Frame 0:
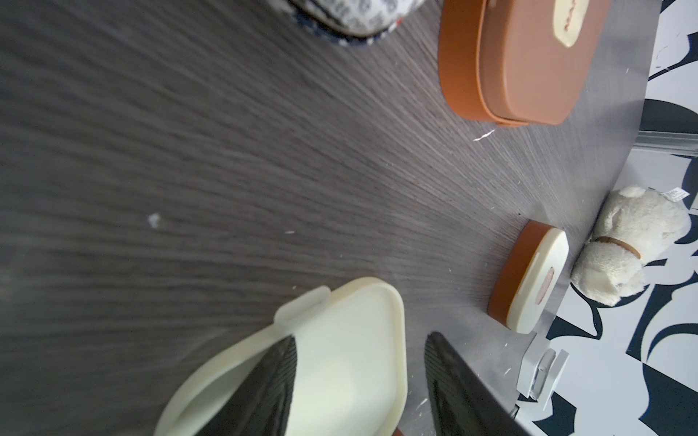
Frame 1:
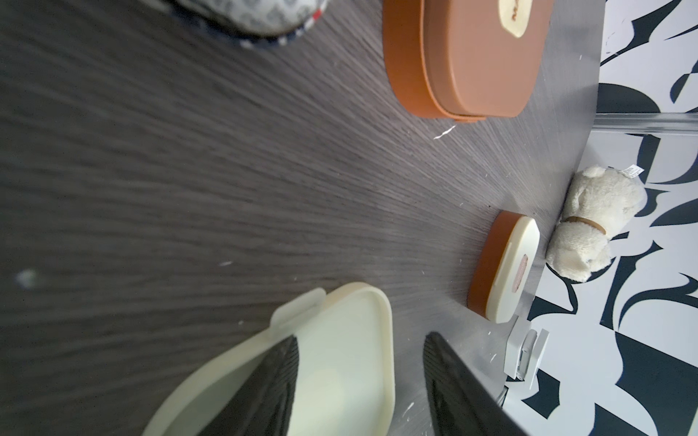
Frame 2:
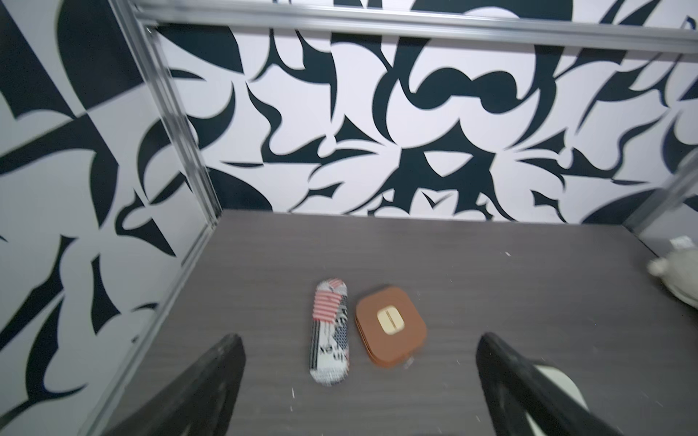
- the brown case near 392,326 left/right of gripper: Right
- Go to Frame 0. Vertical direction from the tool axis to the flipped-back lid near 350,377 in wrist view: Down
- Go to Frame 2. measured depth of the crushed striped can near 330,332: 16 in
